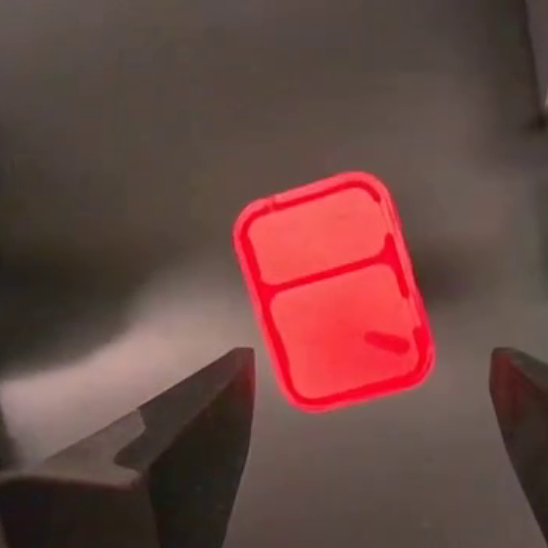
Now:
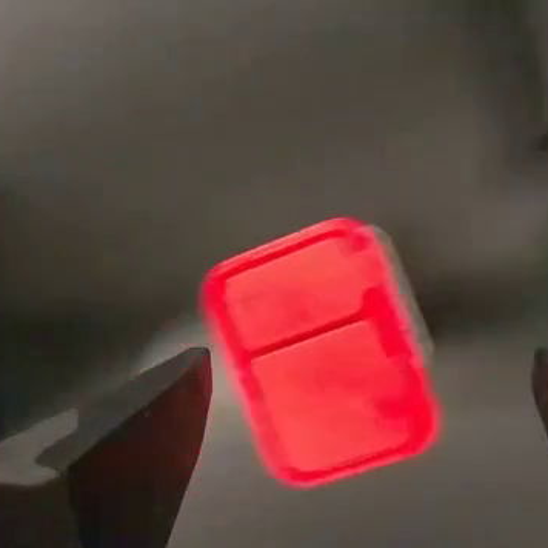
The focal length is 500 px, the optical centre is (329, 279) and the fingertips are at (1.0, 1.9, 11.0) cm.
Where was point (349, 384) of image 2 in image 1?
[358, 321]
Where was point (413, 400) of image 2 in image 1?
[417, 339]
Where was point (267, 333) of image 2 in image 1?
[287, 271]
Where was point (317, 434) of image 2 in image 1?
[325, 365]
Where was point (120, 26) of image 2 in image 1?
out of view
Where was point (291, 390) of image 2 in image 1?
[305, 323]
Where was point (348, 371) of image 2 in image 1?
[359, 310]
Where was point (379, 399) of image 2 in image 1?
[386, 336]
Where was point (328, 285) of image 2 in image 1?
[351, 228]
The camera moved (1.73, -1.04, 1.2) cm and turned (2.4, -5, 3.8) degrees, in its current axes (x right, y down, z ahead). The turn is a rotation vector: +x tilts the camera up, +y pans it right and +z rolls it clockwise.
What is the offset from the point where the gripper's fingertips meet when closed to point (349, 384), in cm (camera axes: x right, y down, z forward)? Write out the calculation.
Match in image 1: (358, 321)
Lens distortion: small
Without the rotation = (358, 321) rotated by (-2.4, 5, -3.8) degrees = (406, 339)
Shift in x = 406 - 349 = 57 px
Pixels from centre = 406 - 329 = 77 px
Depth = (focal length * move right - pixels from centre * move ahead) / shift = (500 * 1.73 - 77 * 1.2) / 57 = (865 - 92.4) / 57 = 772.6 / 57 = 13.6 cm
Right of the camera = (x - centre x) * depth / focal length = (349 - 329) * 13.6 / 500 = 0.5 cm
Down from the camera = (y - centre y) * depth / focal length = (384 - 279) * 13.6 / 500 = 2.9 cm
Offset = (right, down, depth) - fingertips = (0.5, 2.9, 13.6) - (1.0, 1.9, 11.0) = (-0.5, 1.0, 2.6) cm
Between the fingers? no
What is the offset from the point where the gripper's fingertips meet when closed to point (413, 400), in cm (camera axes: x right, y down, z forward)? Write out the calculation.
Match in image 1: (417, 339)
Lens distortion: small
Without the rotation = (417, 339) rotated by (-2.4, 5, -3.8) degrees = (468, 354)
Shift in x = 468 - 413 = 55 px
Pixels from centre = 468 - 329 = 139 px
Depth = (focal length * move right - pixels from centre * move ahead) / shift = (500 * 1.73 - 139 * 1.2) / 55 = (865 - 166.8) / 55 = 698.2 / 55 = 12.7 cm
Right of the camera = (x - centre x) * depth / focal length = (413 - 329) * 12.7 / 500 = 2.1 cm
Down from the camera = (y - centre y) * depth / focal length = (400 - 279) * 12.7 / 500 = 3.1 cm
Offset = (right, down, depth) - fingertips = (2.1, 3.1, 12.7) - (1.0, 1.9, 11.0) = (1.1, 1.2, 1.7) cm
Between the fingers? maybe
